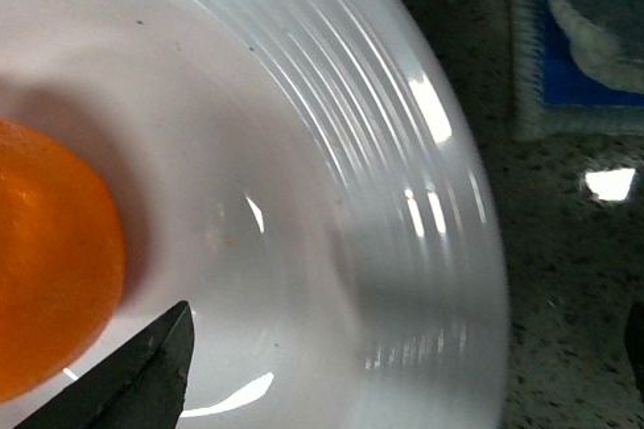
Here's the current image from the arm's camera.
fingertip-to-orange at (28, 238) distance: 7.9 cm
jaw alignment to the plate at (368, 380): 0.5 cm left / 2.3 cm down
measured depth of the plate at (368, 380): 11.5 cm
